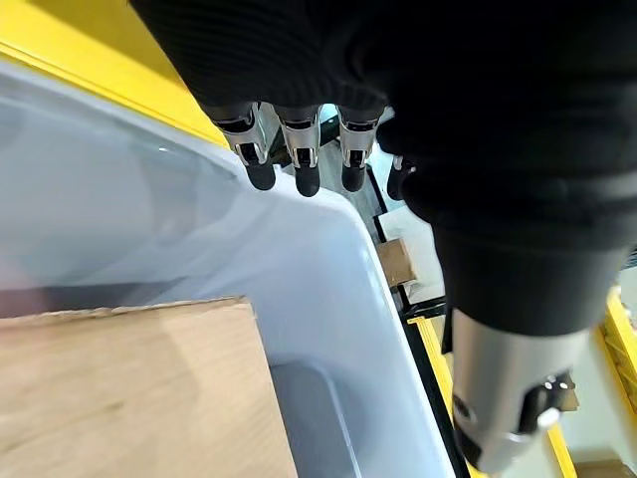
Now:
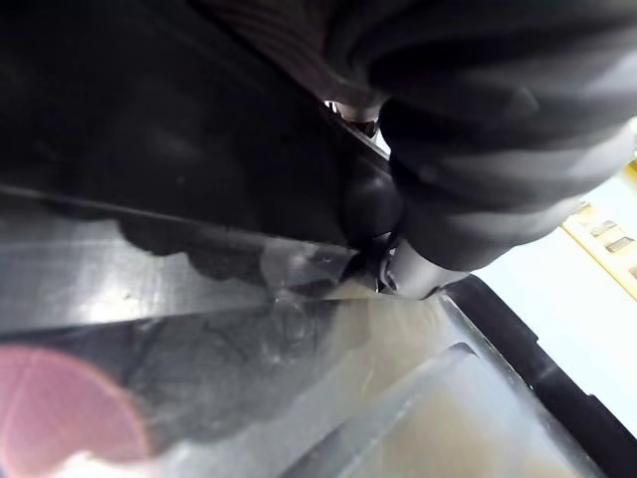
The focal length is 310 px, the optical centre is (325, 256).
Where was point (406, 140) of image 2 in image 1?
on the gripper
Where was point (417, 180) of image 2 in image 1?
on the gripper
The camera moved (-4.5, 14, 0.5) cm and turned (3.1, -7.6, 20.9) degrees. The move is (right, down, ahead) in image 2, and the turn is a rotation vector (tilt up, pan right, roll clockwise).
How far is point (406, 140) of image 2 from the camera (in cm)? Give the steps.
In image 1: it moves with the camera, so can't triangulate
Depth by eye ~ 7.2 cm
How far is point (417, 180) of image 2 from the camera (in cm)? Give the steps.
In image 1: it moves with the camera, so can't triangulate
Depth by eye ~ 7.9 cm
